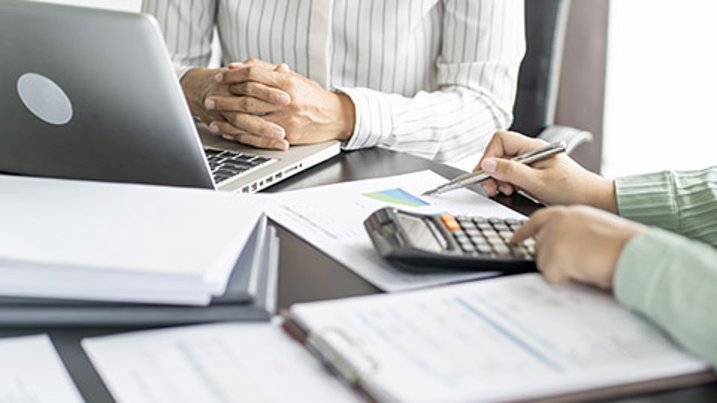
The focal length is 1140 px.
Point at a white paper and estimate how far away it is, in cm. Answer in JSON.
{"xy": [351, 209], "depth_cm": 111.9}
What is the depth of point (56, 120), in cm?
108.0
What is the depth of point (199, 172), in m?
1.09
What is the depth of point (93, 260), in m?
0.88
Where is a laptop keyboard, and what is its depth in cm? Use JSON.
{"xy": [232, 163], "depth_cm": 123.0}
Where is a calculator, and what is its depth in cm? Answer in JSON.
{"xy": [448, 242], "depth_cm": 97.9}
